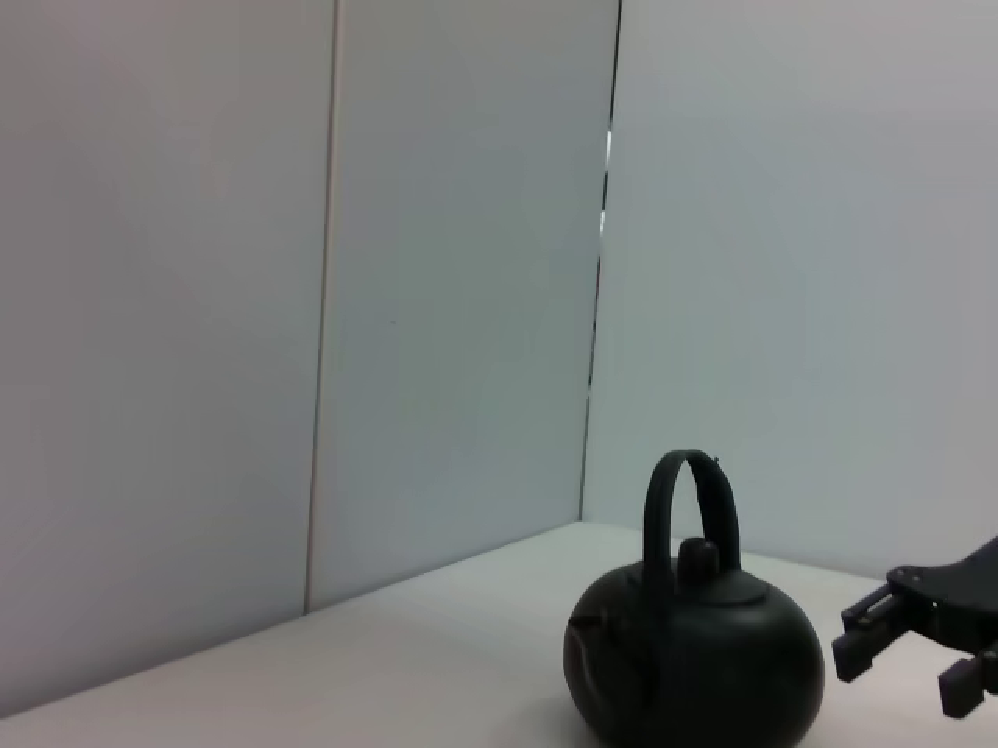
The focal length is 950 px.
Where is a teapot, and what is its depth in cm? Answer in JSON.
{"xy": [688, 653], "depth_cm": 45.7}
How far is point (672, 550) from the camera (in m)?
0.906
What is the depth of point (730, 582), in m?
0.498
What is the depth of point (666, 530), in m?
0.482
